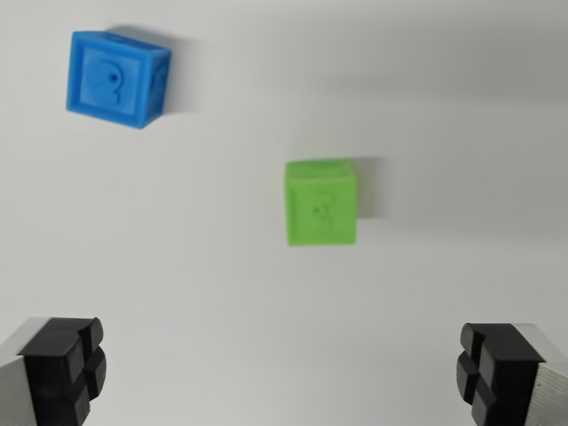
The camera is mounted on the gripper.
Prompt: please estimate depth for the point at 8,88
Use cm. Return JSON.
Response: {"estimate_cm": 36.2}

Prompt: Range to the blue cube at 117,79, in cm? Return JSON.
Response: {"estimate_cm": 30.9}

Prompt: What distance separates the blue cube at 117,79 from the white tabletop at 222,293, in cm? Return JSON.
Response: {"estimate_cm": 20.9}

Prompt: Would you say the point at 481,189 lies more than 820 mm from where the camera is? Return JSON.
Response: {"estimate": false}

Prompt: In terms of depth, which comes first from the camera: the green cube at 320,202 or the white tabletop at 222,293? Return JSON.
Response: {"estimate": "green cube"}

